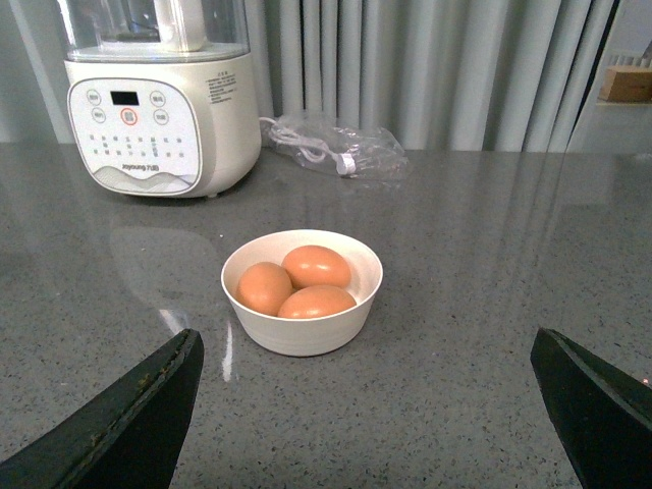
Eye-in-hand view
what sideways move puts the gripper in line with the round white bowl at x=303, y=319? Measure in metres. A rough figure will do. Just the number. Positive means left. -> +0.02
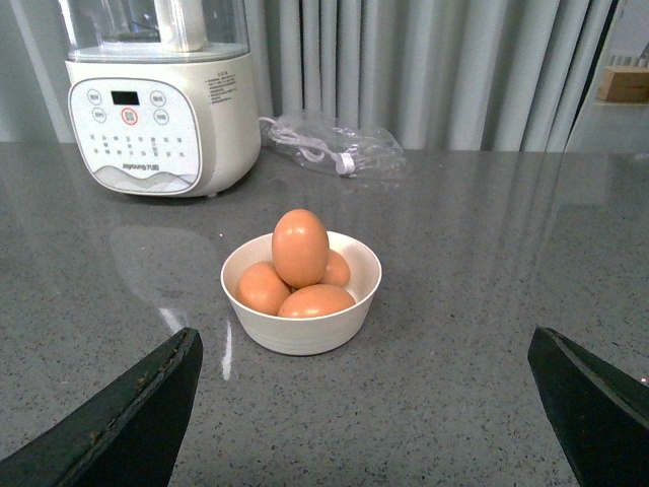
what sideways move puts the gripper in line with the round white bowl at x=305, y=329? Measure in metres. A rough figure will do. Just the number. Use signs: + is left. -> +0.02
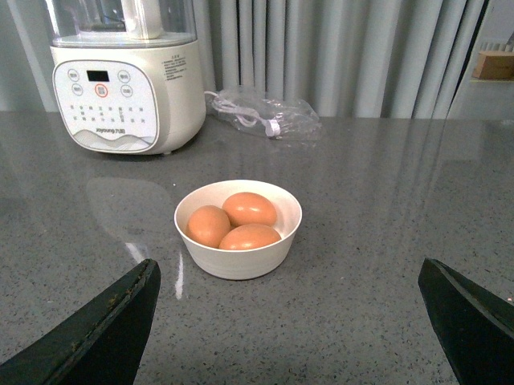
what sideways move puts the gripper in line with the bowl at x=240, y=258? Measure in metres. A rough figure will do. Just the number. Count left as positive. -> +0.02
